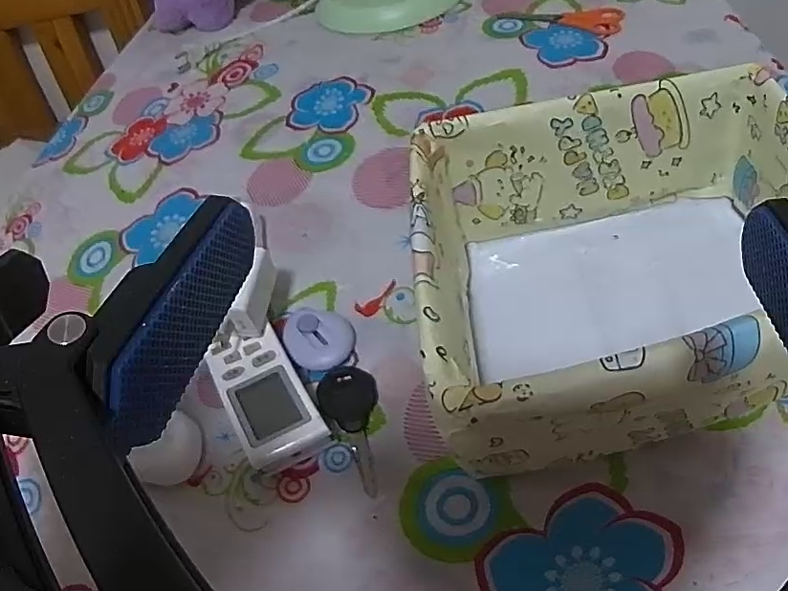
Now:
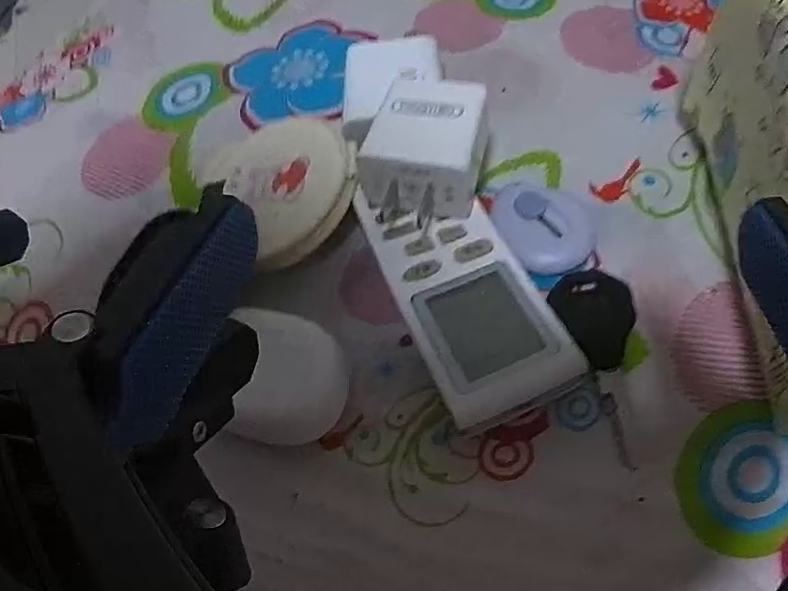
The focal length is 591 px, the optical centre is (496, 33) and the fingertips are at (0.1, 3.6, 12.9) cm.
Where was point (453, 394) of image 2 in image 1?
[249, 449]
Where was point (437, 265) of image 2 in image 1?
[242, 369]
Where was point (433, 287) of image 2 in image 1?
[240, 383]
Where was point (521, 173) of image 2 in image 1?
[309, 300]
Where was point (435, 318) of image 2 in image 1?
[240, 403]
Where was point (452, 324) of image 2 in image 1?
[250, 406]
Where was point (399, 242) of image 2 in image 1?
[220, 355]
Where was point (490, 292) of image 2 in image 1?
[273, 385]
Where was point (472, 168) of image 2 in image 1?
[256, 306]
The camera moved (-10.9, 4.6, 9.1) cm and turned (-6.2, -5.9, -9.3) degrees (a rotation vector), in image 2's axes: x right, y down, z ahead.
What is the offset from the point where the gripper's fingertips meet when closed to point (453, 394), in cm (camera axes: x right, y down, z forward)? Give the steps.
In image 1: (249, 449)
Lens distortion: too large to triangulate
Estimated depth ≈ 14.8 cm
Right of the camera ≈ -1.2 cm
Down from the camera ≈ 10.5 cm
Offset = (right, down, depth) − fingertips = (-1.2, 10.5, 14.8) − (0.1, 3.6, 12.9) = (-1.3, 6.9, 1.9) cm
Between the fingers? no
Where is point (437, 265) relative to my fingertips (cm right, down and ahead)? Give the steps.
In image 1: (242, 369)
Lens distortion: too large to triangulate
Estimated depth ≈ 18.6 cm
Right of the camera ≈ -2.0 cm
Down from the camera ≈ 7.7 cm
Offset = (right, down, depth) − fingertips = (-2.0, 7.7, 18.6) − (0.1, 3.6, 12.9) = (-2.1, 4.1, 5.7) cm
Between the fingers? no
